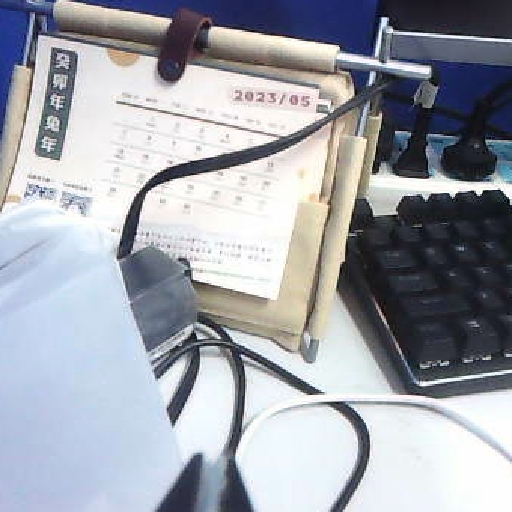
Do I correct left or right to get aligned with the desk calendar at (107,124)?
Left!
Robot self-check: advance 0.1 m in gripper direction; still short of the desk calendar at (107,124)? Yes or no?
Yes
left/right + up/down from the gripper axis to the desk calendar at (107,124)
Left: 0.086 m; down: 0.067 m
